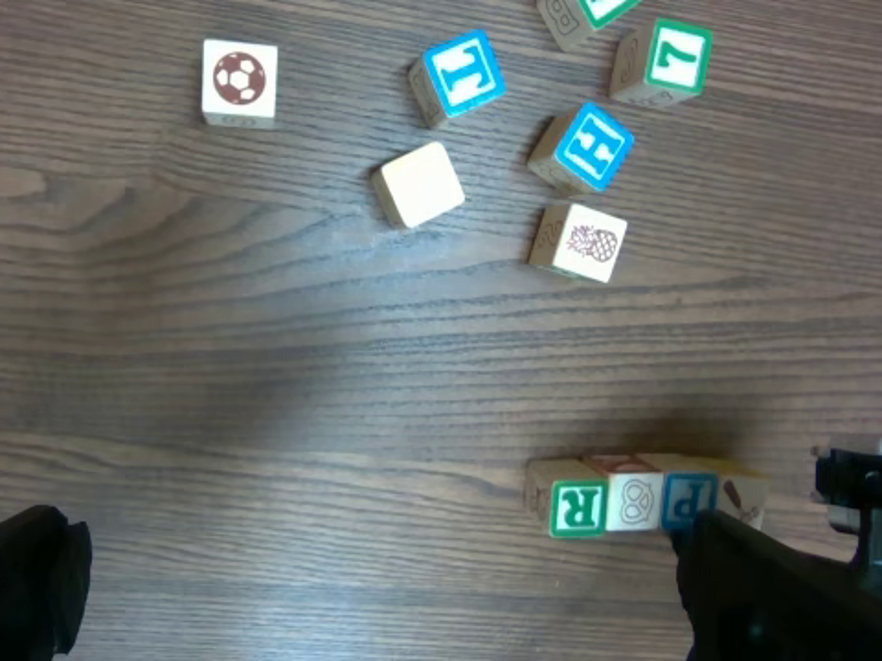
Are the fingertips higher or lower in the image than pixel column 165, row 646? higher
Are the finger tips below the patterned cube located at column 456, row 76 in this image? yes
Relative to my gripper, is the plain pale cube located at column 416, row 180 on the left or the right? right
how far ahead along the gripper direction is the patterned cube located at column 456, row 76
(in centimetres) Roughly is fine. 21 cm
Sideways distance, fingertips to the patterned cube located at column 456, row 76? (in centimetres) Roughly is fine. right 4 cm
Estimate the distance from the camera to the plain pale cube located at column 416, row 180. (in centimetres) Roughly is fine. 26 cm
